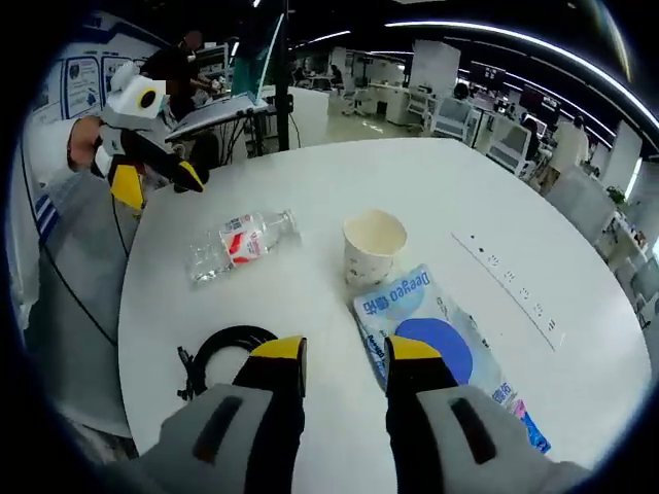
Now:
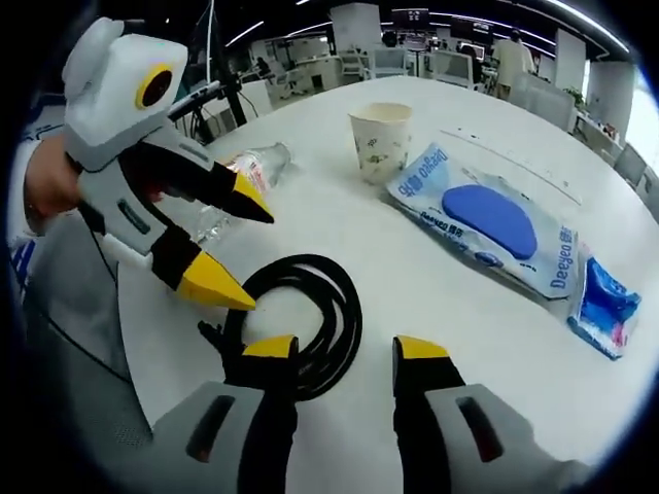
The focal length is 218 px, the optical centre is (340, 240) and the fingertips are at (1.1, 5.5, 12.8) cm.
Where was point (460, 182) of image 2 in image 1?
[427, 313]
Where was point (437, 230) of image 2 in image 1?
[373, 356]
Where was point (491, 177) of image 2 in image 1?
[462, 314]
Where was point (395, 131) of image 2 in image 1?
[376, 260]
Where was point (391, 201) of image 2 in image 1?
[353, 312]
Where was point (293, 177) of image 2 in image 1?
[292, 247]
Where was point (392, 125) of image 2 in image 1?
[373, 256]
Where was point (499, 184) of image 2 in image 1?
[466, 325]
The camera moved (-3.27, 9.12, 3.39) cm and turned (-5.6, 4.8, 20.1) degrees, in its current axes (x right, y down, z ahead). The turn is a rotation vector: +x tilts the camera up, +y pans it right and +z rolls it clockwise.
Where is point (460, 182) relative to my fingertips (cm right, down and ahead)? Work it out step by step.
Match in image 1: (427, 313)
Lens distortion: too large to triangulate
Depth by eye ≈ 21.2 cm
Right of the camera ≈ 13.5 cm
Down from the camera ≈ -6.5 cm
From the fingertips = (right, down, depth) - fingertips = (13.5, -6.5, 21.2) - (1.1, 5.5, 12.8) = (12.4, -12.0, 8.4) cm
If I closed now, would that point be between the fingertips? no
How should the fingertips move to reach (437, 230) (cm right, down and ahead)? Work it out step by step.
Match in image 1: (373, 356)
Lens distortion: too large to triangulate
Depth by eye ≈ 17.6 cm
Right of the camera ≈ 8.4 cm
Down from the camera ≈ -0.9 cm
From the fingertips = (right, down, depth) - fingertips = (8.4, -0.9, 17.6) - (1.1, 5.5, 12.8) = (7.3, -6.4, 4.8) cm
If I closed now, would that point be between the fingertips? no
